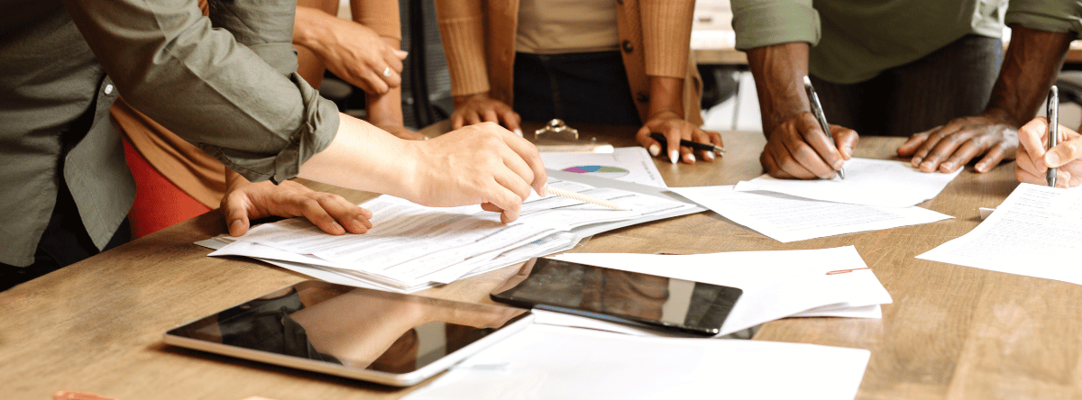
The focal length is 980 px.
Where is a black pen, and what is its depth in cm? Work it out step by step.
Position in the image: (820, 117)
Edge pixels: (805, 76), (844, 177)
Size in pixels = sqrt((844 - 805)^2 + (177 - 76)^2) = 108 px
Actual size: about 11.7 cm
Distance from the camera = focal length * actual size / size in pixels = 980 * 11.7 / 108 = 106.2 cm
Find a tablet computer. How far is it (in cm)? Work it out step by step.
Position in the image: (353, 333)
Edge pixels: (168, 333), (518, 330)
Size in pixels = sqrt((518 - 168)^2 + (333 - 330)^2) = 350 px
Actual size: about 21.6 cm
Distance from the camera = focal length * actual size / size in pixels = 980 * 21.6 / 350 = 60.5 cm
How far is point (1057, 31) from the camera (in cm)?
110.7
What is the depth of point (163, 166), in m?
1.086
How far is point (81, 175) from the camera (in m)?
0.961
